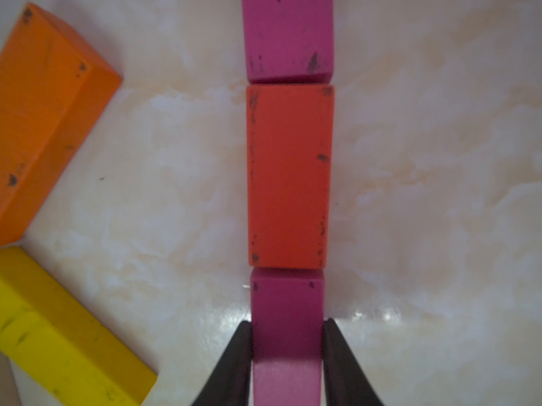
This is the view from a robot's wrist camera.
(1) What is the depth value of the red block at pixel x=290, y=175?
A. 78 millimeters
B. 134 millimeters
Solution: A
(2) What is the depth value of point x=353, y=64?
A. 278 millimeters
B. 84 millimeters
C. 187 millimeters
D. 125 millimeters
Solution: B
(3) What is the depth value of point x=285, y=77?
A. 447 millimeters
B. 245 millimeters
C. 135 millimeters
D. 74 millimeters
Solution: D
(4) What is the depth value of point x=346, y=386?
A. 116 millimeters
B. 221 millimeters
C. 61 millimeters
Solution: C
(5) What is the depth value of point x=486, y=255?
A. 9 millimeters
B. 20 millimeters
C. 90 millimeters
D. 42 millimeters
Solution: C
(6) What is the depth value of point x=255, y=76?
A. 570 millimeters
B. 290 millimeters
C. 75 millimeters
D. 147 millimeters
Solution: C
